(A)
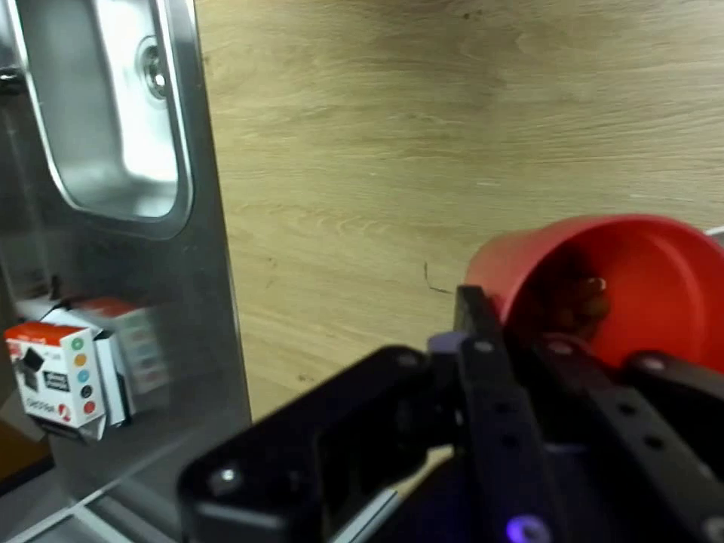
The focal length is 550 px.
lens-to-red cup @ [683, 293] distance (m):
0.18
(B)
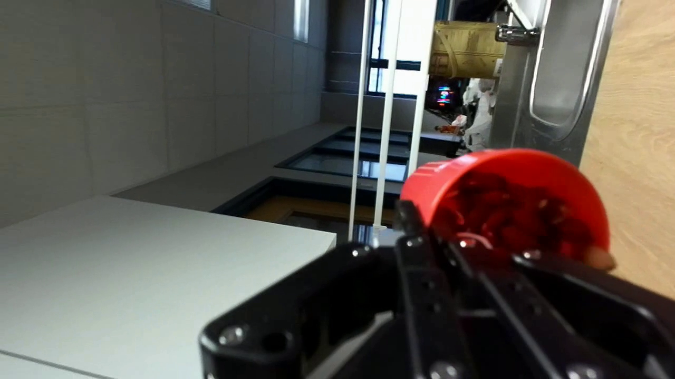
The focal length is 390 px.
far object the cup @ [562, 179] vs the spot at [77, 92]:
spot at [77, 92]
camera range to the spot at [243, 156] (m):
3.26
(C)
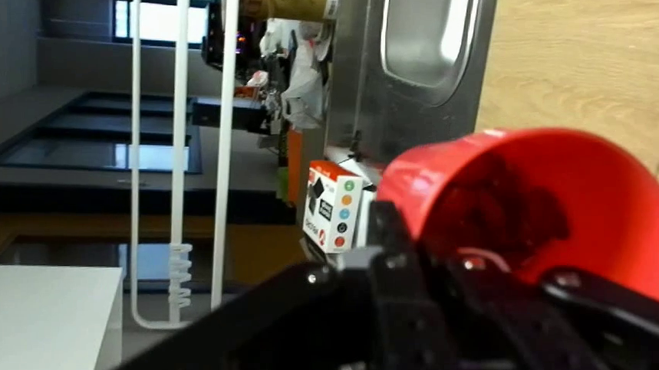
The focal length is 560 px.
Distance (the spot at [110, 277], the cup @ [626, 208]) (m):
0.83
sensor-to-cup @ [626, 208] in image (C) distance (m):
0.19
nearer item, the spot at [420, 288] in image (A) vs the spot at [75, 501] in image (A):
spot at [420, 288] in image (A)
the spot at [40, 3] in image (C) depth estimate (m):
4.73
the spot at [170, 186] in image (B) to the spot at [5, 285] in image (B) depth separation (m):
1.63
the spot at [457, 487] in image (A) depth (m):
0.09
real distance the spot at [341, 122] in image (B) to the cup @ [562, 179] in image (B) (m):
5.20
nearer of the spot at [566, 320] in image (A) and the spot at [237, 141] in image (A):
spot at [566, 320] in image (A)
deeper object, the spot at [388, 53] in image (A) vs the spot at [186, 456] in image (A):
spot at [186, 456] in image (A)
